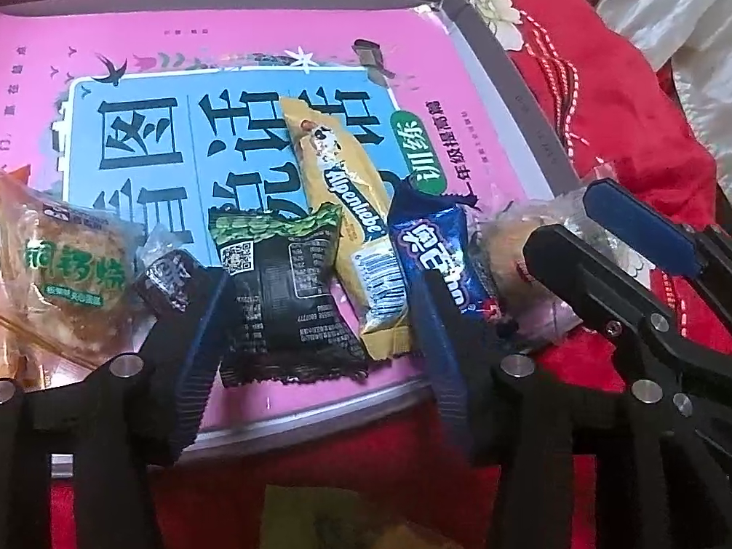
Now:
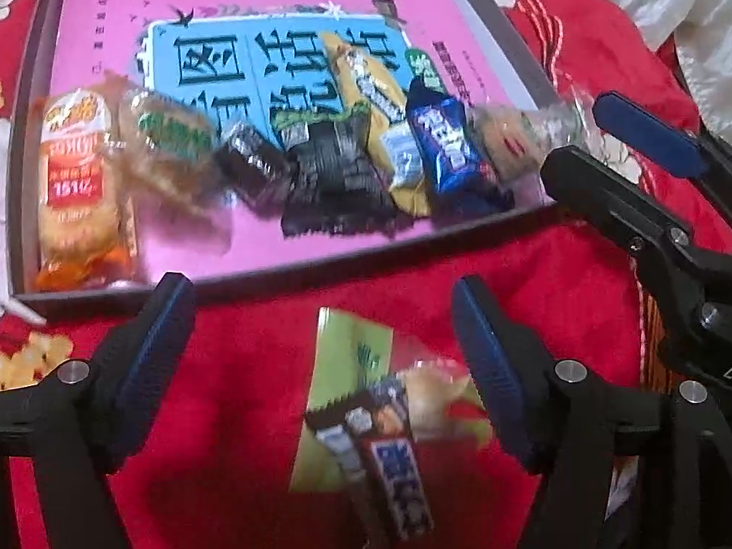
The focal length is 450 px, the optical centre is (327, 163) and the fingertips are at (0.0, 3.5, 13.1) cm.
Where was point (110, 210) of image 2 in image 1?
[1, 363]
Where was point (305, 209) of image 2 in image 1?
[248, 359]
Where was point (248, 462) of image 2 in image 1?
out of view
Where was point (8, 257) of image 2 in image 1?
out of view
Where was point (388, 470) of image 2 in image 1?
out of view
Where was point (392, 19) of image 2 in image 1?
[377, 71]
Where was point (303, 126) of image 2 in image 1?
[247, 246]
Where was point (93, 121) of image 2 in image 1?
out of view
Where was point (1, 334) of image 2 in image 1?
out of view
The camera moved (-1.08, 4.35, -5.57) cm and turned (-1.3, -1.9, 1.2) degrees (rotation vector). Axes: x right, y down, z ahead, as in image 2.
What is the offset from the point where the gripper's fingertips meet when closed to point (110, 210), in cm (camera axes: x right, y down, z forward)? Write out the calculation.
Same point in image 1: (1, 363)
Lens distortion: too large to triangulate
Depth by eye ≈ 16.2 cm
Right of the camera ≈ -8.6 cm
Down from the camera ≈ 1.8 cm
Offset = (right, down, depth) − fingertips = (-8.6, 1.8, 16.2) − (0.0, 3.5, 13.1) = (-8.6, -1.7, 3.1) cm
Is that point where the fingertips would close? no
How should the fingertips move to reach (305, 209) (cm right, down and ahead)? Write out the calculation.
Same point in image 1: (248, 359)
Lens distortion: too large to triangulate
Depth by eye ≈ 19.9 cm
Right of the camera = (x − centre x) × depth ÷ focal length = (305 − 327) × 19.9 ÷ 450 = -1.0 cm
Down from the camera = (y − centre y) × depth ÷ focal length = (209 − 163) × 19.9 ÷ 450 = 2.0 cm
Offset = (right, down, depth) − fingertips = (-1.0, 2.0, 19.9) − (0.0, 3.5, 13.1) = (-1.0, -1.5, 6.8) cm
Is that point where the fingertips would close? no
